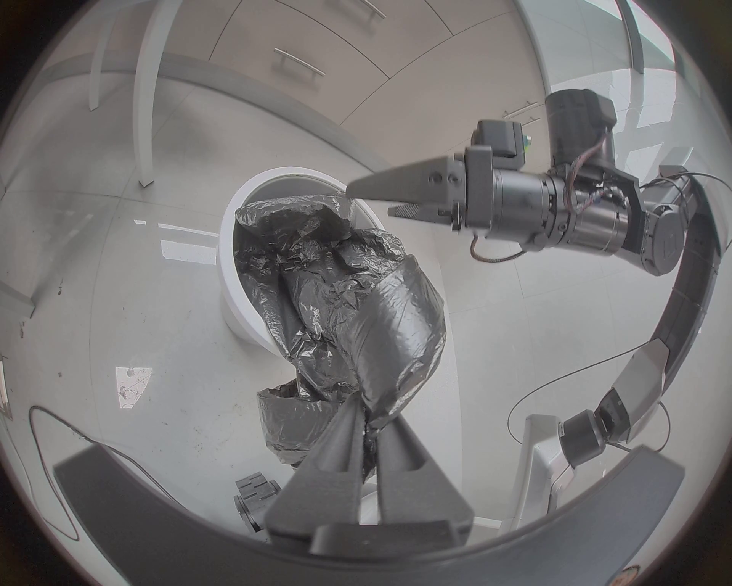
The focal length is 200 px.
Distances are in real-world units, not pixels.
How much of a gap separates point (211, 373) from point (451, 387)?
995mm

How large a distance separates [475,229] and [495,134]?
0.09 meters

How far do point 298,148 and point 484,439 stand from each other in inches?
59.90

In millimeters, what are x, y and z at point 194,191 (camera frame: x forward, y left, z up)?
(302, 355, 212)

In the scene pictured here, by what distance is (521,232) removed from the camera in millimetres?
115

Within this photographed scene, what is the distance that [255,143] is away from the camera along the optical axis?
42.4 cm

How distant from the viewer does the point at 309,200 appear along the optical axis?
0.15 metres

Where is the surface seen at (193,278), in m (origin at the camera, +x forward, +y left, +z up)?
(0.284, 0.307, 0.028)

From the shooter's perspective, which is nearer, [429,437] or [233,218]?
[233,218]

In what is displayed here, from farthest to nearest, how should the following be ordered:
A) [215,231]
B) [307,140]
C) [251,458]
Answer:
[307,140] > [215,231] > [251,458]

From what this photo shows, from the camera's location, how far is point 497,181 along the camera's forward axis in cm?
10.6

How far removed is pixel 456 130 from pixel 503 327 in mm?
868

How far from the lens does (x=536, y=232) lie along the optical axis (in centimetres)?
11.0

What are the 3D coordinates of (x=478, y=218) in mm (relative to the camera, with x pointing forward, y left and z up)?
(99, -65, 43)

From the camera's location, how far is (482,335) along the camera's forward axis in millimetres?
894

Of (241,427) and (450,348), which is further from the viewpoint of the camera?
(450,348)

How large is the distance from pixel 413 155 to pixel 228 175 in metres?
0.66

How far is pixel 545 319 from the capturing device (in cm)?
68.3

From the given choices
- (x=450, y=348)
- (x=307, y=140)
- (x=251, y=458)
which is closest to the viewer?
(x=251, y=458)

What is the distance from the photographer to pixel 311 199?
0.492 feet

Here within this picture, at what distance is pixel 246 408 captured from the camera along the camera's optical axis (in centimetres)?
29.4

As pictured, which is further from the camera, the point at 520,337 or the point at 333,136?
the point at 520,337

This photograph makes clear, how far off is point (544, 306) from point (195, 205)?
1.23m
